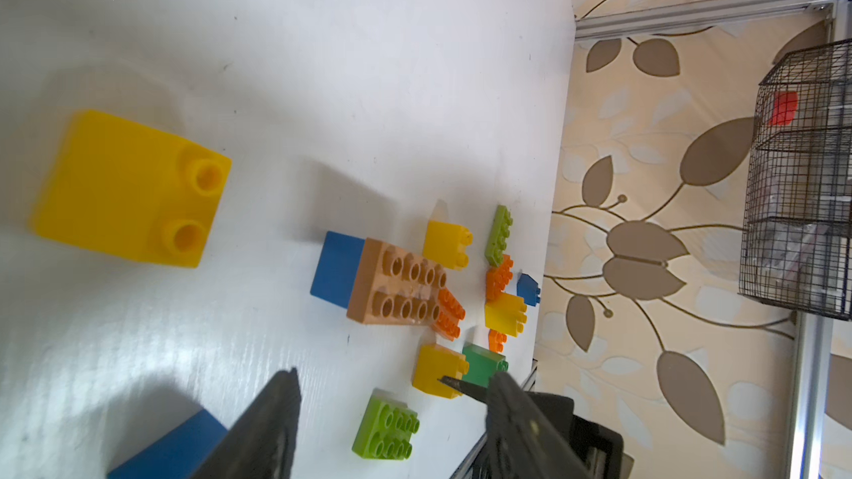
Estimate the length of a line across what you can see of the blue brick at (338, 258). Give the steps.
Actual size ~ 3.2 cm
Edges: (328, 301), (345, 235)
Apparent size = sqrt((345 - 328)**2 + (301 - 235)**2) = 68 px
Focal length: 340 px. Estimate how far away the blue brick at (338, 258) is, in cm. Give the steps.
Depth = focal length * actual size / apparent size = 340 * 3.2 / 68 = 16.0 cm
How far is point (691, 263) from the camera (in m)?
0.649
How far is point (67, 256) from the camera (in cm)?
9.4
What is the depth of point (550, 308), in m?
0.776
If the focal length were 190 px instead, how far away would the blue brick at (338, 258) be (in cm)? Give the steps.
Depth = focal length * actual size / apparent size = 190 * 3.2 / 68 = 8.9 cm
